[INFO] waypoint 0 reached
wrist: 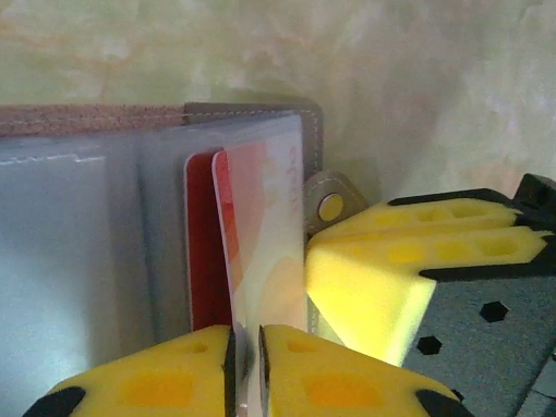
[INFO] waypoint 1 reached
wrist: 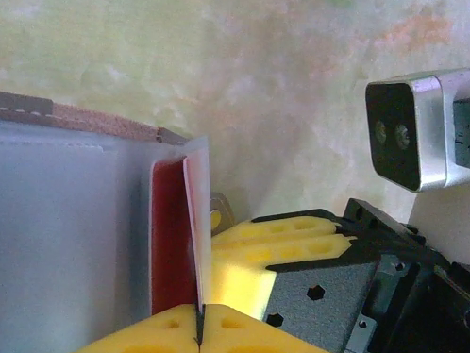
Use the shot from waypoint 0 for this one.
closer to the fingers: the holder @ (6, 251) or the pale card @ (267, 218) the pale card
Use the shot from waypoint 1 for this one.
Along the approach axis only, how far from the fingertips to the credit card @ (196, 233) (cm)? approx. 1.9cm
